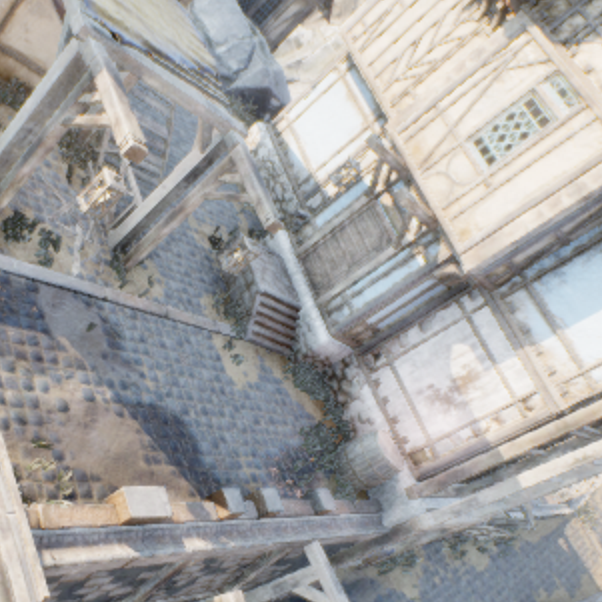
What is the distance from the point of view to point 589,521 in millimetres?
28250

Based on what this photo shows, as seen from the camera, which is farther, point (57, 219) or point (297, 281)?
point (297, 281)

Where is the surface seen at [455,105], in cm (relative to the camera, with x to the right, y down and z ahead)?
(282, -369, 1419)

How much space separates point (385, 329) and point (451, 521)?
14.1 ft

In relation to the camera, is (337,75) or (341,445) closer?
(341,445)

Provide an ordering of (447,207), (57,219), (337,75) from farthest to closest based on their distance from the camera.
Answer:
(337,75) > (447,207) > (57,219)

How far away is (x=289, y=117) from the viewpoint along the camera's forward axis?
1936 centimetres

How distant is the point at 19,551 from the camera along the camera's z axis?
19.4 feet

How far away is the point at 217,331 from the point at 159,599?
511 centimetres

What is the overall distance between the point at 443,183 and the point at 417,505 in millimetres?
6385

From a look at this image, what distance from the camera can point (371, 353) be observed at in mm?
14765

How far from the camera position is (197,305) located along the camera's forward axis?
41.1 feet

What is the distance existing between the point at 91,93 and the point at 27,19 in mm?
4005

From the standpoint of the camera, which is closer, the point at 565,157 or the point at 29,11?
the point at 29,11

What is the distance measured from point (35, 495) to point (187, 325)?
539 cm

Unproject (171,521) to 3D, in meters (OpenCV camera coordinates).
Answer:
(-1.75, 2.97, 8.15)

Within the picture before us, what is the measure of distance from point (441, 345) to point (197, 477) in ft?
21.5

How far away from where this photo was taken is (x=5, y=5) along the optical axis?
10350 mm

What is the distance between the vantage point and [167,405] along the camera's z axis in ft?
32.4

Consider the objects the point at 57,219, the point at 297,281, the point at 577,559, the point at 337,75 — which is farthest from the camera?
the point at 577,559

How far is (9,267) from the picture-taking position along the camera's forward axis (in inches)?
341

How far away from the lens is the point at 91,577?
25.9 feet

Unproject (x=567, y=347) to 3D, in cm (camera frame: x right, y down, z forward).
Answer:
(465, 96, 1276)
